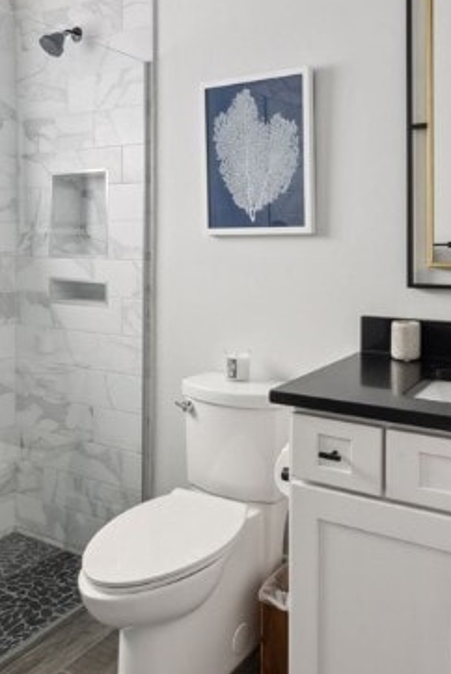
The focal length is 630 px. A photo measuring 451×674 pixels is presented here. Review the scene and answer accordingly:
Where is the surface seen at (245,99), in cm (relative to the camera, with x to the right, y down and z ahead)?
(6, -78, 197)

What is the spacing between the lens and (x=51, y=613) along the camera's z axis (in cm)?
230

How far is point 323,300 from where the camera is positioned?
194cm

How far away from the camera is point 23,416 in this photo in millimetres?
2473

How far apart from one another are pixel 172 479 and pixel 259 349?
63cm

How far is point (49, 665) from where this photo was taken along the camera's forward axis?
2061 mm

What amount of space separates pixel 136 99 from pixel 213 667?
5.94 feet

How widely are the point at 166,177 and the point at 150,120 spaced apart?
0.23 meters

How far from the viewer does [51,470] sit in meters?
2.54

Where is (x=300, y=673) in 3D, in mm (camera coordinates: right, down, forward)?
(179, 734, 1522)

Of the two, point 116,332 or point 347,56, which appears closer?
point 347,56

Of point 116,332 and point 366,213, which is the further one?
point 116,332

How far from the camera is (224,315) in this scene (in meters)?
2.17

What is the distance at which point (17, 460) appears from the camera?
2496 mm

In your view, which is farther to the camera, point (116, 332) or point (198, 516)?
point (116, 332)

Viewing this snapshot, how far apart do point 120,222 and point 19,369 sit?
2.13 ft

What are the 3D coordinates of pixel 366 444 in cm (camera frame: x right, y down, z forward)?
(30, 22, 134)

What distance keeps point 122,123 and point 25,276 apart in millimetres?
656

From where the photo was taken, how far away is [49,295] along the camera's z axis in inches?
94.6

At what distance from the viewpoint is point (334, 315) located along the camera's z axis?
1.92 metres

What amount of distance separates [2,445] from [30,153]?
1.06 metres
